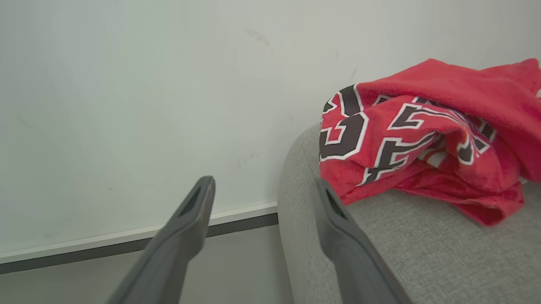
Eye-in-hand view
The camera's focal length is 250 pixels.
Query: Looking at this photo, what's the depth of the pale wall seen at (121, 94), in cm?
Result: 40.3 cm
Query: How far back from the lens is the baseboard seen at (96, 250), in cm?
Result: 56.1 cm
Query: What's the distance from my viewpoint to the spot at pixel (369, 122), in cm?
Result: 16.9 cm
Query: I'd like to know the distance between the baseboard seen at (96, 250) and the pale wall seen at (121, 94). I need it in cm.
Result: 41.2 cm
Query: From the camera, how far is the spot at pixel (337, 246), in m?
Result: 0.079 m
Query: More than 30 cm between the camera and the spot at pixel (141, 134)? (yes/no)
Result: yes
